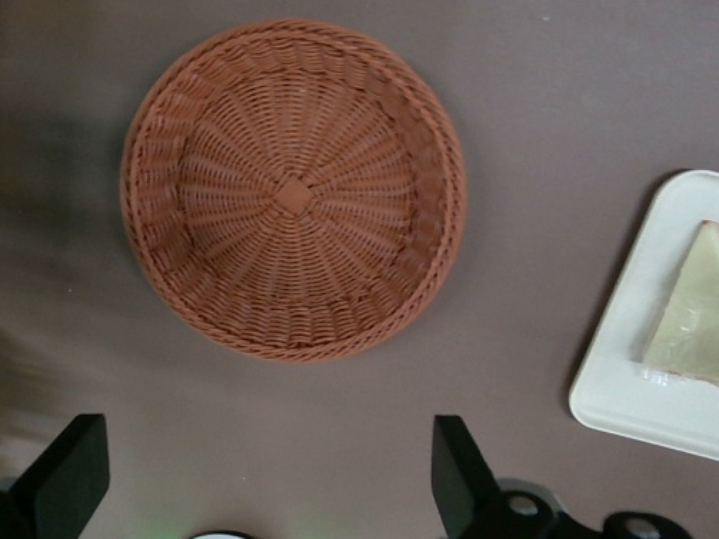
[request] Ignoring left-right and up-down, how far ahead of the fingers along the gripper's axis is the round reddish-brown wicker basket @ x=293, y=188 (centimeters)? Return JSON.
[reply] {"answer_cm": 35.6}
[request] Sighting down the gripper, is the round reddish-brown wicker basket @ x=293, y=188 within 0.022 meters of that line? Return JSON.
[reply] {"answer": false}
